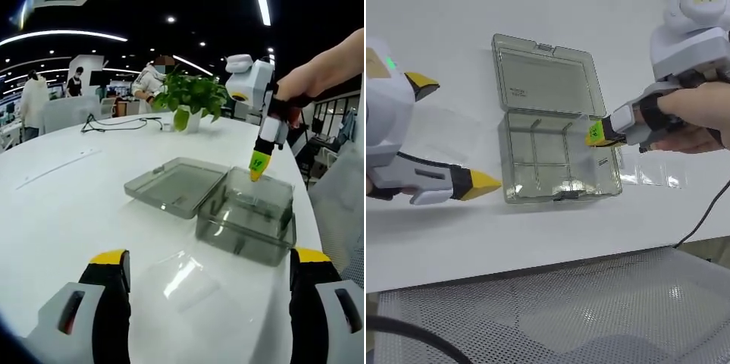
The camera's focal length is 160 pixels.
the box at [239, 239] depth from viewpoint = 15.6 centimetres.
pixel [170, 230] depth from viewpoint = 20.4 centimetres.
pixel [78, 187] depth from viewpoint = 26.6 centimetres.
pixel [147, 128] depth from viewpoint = 74.5 centimetres.
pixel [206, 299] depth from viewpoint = 12.1 centimetres.
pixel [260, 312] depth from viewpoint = 10.2 centimetres.
